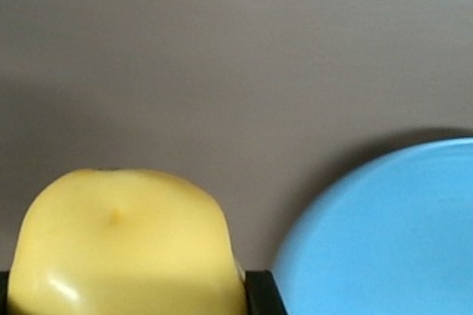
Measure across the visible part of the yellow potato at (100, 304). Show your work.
True span: about 5.7 cm
Endpoints: (9, 304), (244, 304)
Span in pixels = 244 - 9 = 235 px
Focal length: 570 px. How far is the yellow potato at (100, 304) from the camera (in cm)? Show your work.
Depth = focal length * true span / span in pixels = 570 * 5.7 / 235 = 13.8 cm
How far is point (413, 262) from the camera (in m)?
0.31
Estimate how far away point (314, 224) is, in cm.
30.7
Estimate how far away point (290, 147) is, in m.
0.32
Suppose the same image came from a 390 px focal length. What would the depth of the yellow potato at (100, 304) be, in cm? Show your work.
Depth = focal length * true span / span in pixels = 390 * 5.7 / 235 = 9.5 cm
